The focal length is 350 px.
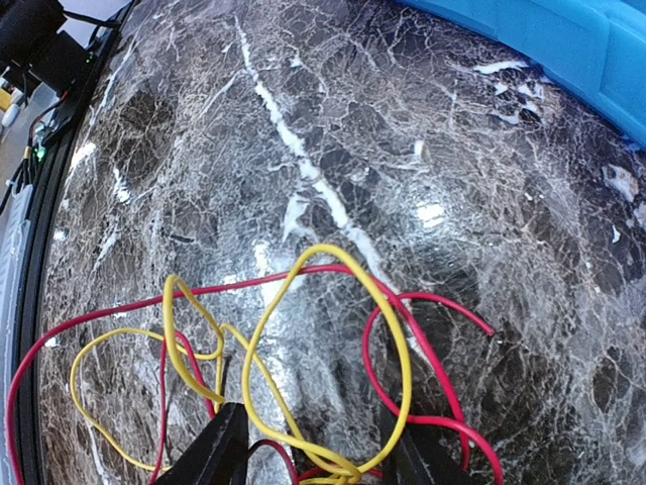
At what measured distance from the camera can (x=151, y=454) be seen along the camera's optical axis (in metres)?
0.122

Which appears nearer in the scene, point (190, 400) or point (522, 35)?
point (522, 35)

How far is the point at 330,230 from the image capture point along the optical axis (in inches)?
5.07

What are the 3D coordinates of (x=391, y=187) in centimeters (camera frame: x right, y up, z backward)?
(2.9, 2.1, -12.6)

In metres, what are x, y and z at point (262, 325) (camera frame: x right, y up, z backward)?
(-0.017, -0.027, -0.112)

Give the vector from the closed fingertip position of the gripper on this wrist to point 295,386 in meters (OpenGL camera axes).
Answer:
(-0.007, 0.003, -0.019)

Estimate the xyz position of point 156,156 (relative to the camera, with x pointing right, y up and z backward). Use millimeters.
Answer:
(-95, 53, -191)

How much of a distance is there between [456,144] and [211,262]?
0.365 ft

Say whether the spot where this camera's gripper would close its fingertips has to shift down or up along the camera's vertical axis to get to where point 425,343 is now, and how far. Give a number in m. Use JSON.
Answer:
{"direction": "up", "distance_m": 0.022}

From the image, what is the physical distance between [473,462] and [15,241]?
1.230 feet

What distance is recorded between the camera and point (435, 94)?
13.3 cm

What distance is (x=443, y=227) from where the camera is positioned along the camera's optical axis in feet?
0.370

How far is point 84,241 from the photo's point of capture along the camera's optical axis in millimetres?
194

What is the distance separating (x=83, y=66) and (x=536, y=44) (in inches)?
16.81

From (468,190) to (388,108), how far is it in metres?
0.052

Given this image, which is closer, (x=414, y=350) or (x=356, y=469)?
(x=356, y=469)

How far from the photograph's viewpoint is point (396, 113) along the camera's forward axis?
0.137 meters

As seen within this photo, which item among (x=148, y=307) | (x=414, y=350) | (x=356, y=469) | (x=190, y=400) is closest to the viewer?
(x=356, y=469)

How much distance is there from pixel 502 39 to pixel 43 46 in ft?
1.365

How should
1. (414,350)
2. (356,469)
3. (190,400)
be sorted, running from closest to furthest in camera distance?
1. (356,469)
2. (414,350)
3. (190,400)

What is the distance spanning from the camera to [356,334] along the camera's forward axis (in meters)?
0.111

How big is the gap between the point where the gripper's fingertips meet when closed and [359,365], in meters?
0.024

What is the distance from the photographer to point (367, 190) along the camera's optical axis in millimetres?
129

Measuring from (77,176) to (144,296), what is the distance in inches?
6.18

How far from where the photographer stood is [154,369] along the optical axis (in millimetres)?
137

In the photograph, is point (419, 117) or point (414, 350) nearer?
point (414, 350)

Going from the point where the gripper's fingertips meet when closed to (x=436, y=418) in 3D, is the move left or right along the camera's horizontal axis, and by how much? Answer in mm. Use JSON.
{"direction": "right", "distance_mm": 32}
